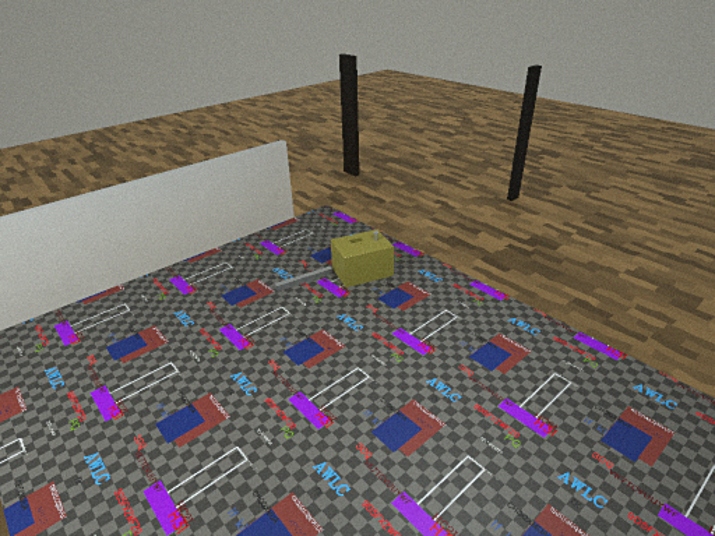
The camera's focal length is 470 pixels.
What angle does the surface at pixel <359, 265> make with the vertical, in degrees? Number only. 0
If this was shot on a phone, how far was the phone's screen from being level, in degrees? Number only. 57
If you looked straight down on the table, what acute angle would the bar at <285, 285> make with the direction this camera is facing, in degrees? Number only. 61
